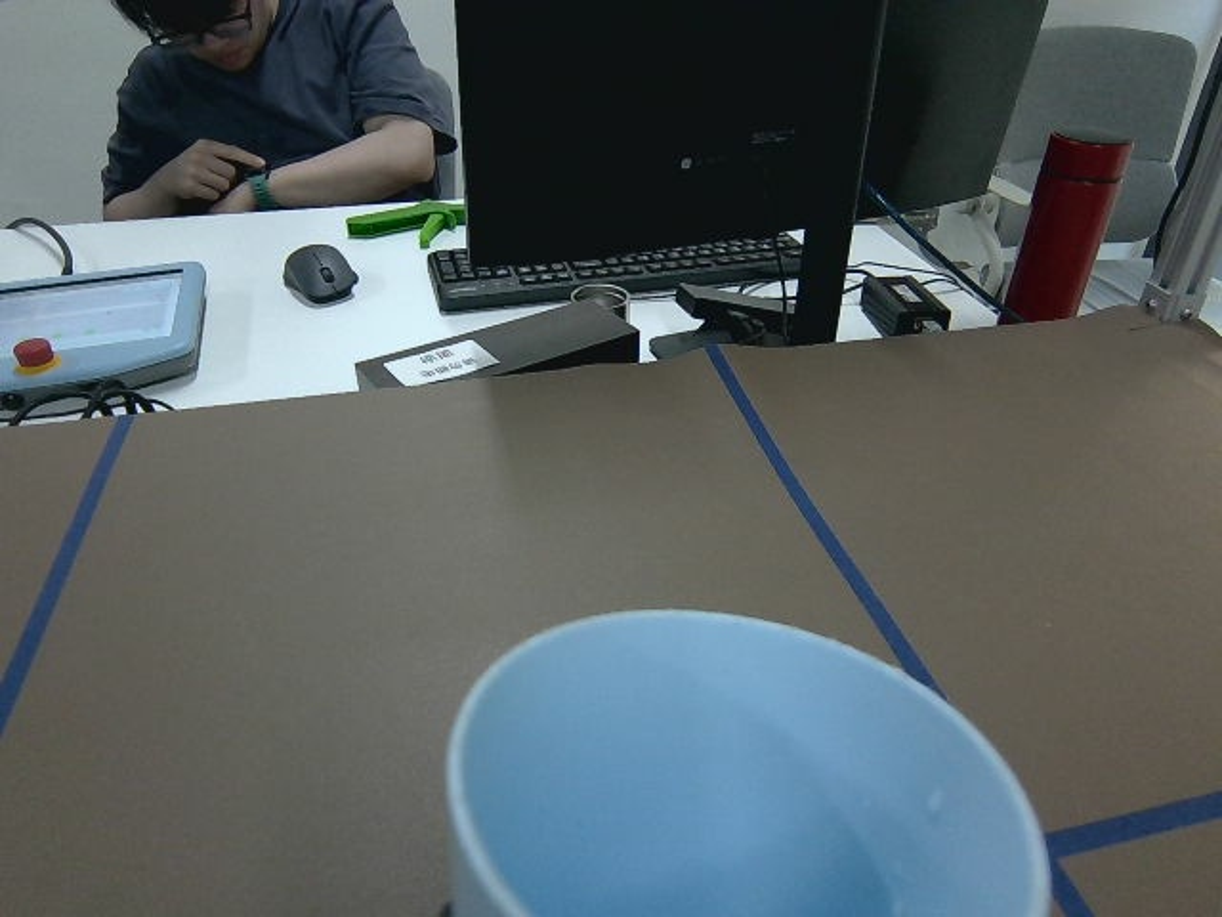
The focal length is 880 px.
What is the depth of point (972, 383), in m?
0.62
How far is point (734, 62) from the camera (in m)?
0.66
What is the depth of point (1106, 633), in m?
0.42
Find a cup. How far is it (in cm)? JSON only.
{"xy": [711, 711], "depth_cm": 17.2}
